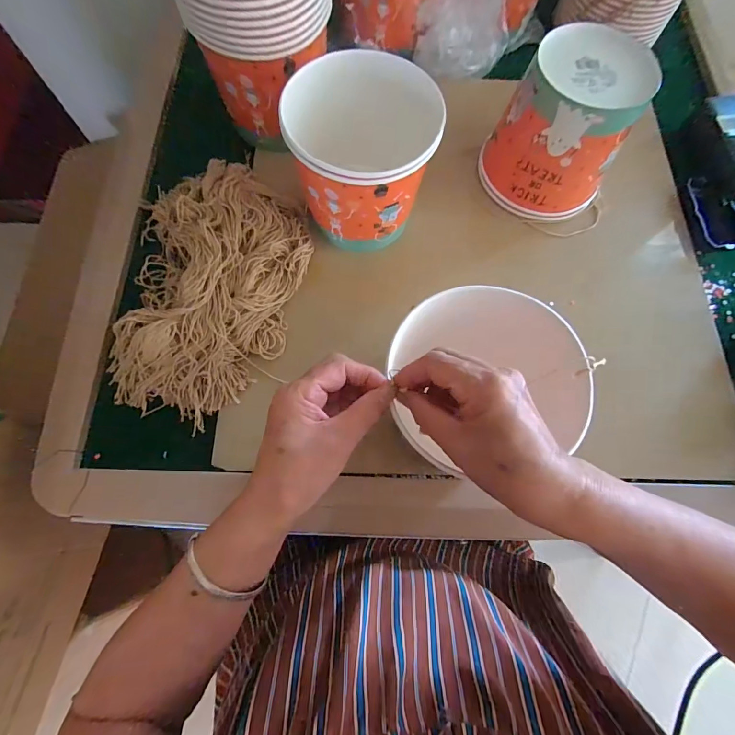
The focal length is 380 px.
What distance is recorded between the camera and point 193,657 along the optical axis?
0.273 meters

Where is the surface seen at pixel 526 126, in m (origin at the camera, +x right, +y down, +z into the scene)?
(0.181, -0.274, 0.430)

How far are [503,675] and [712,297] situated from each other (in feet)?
1.710

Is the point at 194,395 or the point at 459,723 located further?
the point at 194,395

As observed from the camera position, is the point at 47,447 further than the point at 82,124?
No

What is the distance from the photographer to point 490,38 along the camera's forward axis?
0.564m

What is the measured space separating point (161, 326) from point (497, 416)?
34.5 centimetres

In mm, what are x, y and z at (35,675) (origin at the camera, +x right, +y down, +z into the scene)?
(-470, 437, 536)

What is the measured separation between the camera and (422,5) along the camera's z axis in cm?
51.9

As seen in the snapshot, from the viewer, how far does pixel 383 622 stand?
319 millimetres

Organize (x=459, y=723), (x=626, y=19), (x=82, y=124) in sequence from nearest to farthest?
(x=459, y=723) < (x=626, y=19) < (x=82, y=124)

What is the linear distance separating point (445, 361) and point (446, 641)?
0.237 m

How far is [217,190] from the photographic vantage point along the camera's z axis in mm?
438

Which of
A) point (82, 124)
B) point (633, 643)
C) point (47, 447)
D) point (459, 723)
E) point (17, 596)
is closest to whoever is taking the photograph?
point (459, 723)

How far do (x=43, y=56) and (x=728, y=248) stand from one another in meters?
1.377

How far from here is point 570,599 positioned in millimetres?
900

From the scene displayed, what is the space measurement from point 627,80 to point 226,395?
1.802 feet

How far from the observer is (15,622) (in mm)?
487

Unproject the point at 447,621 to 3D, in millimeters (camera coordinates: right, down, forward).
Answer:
(70, 221, 330)

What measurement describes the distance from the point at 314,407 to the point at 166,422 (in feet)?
1.019

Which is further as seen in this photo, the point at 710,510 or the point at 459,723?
the point at 710,510

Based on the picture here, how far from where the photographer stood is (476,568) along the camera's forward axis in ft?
1.632

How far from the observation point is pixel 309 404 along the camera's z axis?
0.257 metres
